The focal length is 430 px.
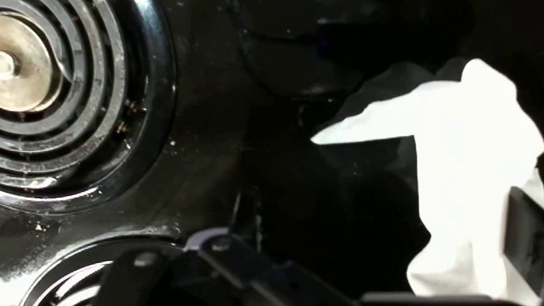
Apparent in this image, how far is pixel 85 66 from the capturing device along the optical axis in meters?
0.251

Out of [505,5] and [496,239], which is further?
[505,5]

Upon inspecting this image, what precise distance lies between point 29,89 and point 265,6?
0.145 m

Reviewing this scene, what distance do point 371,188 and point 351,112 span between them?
46mm

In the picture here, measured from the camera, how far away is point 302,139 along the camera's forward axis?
0.251 m

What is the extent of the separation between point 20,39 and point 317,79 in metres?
0.169

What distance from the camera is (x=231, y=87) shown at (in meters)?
0.252

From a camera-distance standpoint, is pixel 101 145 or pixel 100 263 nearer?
pixel 101 145

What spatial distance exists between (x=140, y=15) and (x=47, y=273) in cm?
18.8

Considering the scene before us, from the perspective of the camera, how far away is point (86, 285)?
0.291 meters

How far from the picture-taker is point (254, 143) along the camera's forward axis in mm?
257

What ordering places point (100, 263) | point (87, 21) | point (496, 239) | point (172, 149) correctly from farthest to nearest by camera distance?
point (100, 263) → point (172, 149) → point (87, 21) → point (496, 239)

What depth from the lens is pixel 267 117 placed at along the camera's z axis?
252mm

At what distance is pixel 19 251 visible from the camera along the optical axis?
0.306 metres

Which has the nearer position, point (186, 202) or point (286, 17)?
point (286, 17)

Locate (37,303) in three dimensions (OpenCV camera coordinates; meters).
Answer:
(-0.161, 0.104, 0.307)

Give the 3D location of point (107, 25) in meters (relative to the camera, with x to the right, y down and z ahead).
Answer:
(-0.089, -0.069, 0.243)

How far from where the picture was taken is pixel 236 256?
4.34 inches

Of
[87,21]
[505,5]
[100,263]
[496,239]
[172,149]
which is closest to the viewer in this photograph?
[496,239]

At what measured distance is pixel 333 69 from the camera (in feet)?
0.781

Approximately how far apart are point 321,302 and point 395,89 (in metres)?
0.173

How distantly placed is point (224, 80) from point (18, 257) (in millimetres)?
194

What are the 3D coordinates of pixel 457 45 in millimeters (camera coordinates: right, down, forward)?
(98, -57, 223)
